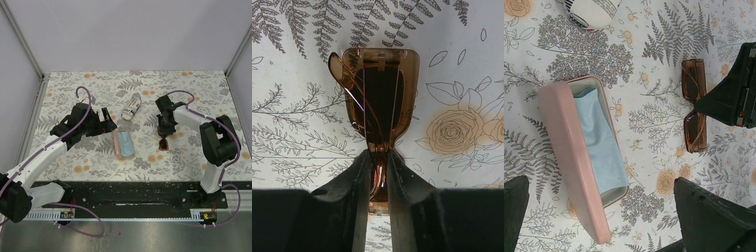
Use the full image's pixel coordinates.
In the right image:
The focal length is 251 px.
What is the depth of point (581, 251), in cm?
32.8
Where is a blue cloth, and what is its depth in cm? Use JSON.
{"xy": [602, 140], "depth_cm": 32.5}
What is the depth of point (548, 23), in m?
0.276
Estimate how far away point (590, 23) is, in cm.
27.2
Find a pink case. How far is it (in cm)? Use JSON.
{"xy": [570, 147], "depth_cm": 21.8}
